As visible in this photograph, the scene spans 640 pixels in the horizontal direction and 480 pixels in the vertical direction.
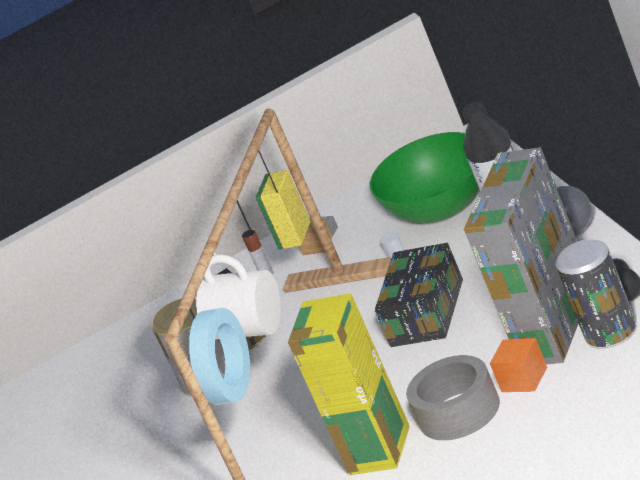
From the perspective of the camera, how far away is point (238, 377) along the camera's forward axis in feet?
11.064

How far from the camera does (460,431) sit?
3.369m

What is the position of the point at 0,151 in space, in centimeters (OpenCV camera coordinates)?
(-70.8, -19.6, 624.7)

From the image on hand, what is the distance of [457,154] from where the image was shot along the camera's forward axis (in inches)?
151.60

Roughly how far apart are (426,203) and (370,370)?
444 millimetres

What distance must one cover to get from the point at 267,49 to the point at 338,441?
289.6 cm

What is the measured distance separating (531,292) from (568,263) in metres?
0.056

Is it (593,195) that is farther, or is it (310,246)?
(593,195)

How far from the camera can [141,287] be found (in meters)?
4.056

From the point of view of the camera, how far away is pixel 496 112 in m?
5.593

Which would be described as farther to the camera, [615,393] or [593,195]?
[593,195]

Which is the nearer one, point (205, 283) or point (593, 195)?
point (205, 283)

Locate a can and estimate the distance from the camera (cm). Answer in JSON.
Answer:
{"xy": [596, 293], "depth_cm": 336.9}

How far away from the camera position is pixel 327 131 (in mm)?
4076

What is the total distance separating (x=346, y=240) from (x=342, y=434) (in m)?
0.538

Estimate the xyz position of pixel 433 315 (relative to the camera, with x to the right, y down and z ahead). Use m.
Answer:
(0.143, 0.095, 3.541)

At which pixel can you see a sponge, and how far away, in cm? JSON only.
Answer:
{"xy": [283, 210], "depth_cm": 362.7}

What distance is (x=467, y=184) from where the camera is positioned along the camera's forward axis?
3737 mm

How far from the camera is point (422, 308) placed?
353.9 centimetres
